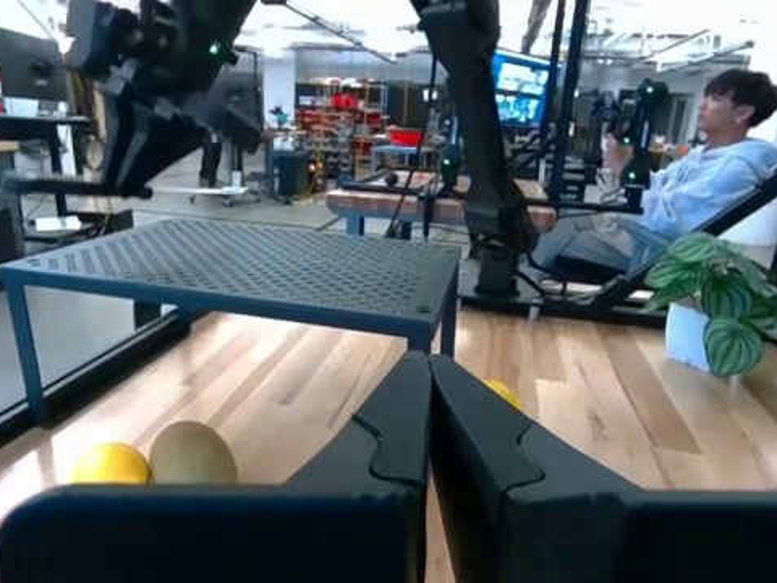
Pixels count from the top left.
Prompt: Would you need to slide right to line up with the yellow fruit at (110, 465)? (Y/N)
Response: N

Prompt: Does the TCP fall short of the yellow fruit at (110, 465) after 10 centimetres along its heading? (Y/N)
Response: Y

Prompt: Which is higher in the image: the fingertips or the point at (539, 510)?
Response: the fingertips

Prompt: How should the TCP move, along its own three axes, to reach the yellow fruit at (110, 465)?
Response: 19.9 centimetres left / 18.1 centimetres down / 20.3 centimetres forward

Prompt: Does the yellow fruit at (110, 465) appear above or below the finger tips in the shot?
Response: below

